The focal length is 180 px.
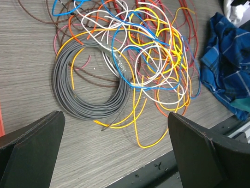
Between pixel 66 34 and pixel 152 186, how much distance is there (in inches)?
11.15

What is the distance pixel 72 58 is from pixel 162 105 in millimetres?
189

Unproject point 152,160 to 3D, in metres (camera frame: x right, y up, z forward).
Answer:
(0.047, -0.115, 0.314)

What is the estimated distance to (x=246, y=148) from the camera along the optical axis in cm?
7.8

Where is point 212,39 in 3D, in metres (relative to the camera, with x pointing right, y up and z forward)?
(0.230, 0.142, 0.481)

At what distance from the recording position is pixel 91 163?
0.814 feet

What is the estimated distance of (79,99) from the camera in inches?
9.66

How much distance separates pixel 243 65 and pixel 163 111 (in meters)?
0.262

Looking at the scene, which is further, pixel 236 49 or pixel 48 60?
pixel 236 49

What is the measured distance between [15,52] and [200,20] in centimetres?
47.4

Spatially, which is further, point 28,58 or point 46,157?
point 28,58

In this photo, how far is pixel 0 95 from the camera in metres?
0.198

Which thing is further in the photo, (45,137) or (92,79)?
(92,79)

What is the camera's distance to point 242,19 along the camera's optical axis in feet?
2.185

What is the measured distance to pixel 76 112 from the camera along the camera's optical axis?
24.1cm

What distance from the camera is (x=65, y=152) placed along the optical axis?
0.755 feet

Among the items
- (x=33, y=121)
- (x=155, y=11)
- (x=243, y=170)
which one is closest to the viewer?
(x=243, y=170)

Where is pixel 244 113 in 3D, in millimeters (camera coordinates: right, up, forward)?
(365, -61, 560)

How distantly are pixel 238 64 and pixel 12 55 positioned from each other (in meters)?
0.476

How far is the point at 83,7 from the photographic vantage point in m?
0.283

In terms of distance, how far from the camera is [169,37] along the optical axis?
0.399 metres

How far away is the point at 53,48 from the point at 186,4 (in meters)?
0.383

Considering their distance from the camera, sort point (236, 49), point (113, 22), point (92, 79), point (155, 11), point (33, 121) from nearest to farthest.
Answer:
point (33, 121), point (92, 79), point (113, 22), point (155, 11), point (236, 49)
